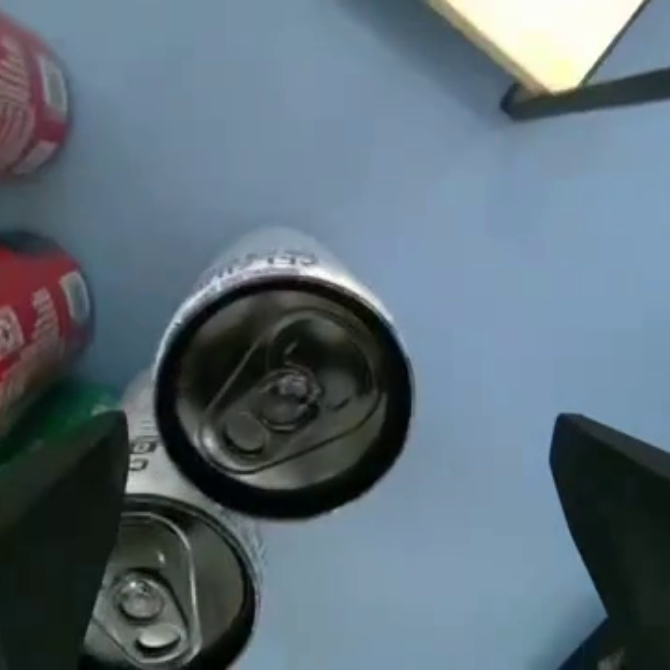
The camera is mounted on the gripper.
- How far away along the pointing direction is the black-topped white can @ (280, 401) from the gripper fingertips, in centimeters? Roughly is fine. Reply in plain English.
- Along where the gripper points, the separation between its tips and the black-topped white can @ (280, 401) is 2 centimeters.
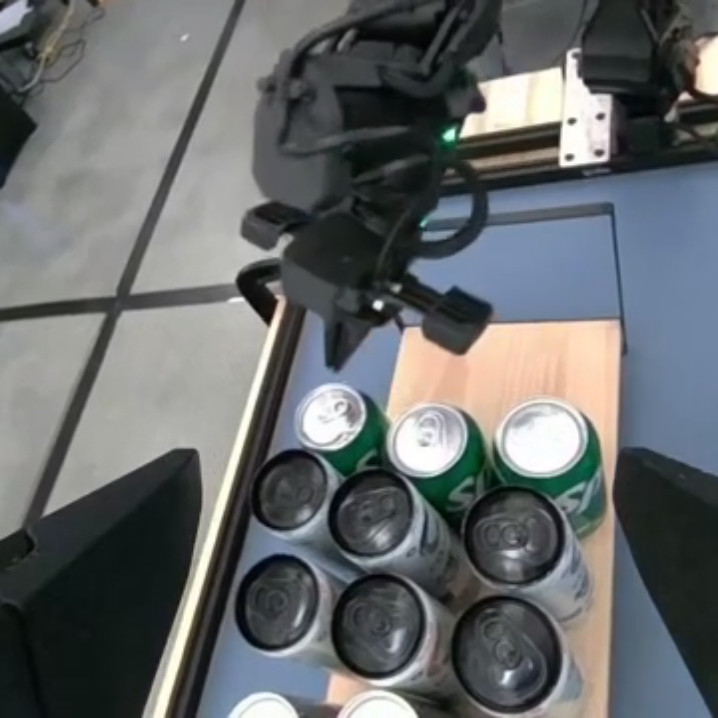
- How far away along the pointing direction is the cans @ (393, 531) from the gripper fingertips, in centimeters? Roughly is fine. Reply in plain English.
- Along where the gripper points, the separation between its tips and the cans @ (393, 531) is 22 centimeters.
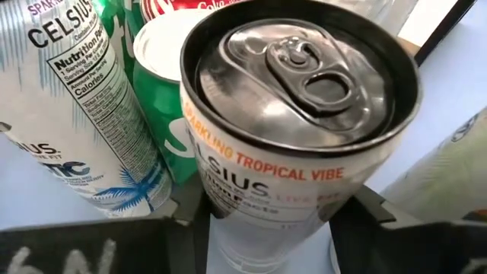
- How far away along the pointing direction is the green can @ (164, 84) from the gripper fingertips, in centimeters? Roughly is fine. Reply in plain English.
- Along where the gripper points, the separation between its tips and the green can @ (164, 84) is 1 centimeter.
